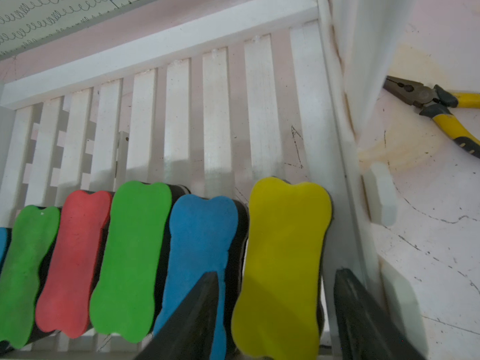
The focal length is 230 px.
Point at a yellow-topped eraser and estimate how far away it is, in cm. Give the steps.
Pixel: (274, 324)
Edges: (245, 265), (319, 273)
Size in the image = √((319 - 245)² + (273 - 265)²) = 74 px
Real size ≈ 3.3 cm
Distance from the camera = focal length × real size / size in the image = 230 × 3.3 / 74 = 10.3 cm
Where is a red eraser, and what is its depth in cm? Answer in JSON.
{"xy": [63, 302], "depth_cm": 12.2}
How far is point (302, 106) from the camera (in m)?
0.135
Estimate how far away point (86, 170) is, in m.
0.171
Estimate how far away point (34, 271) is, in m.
0.132
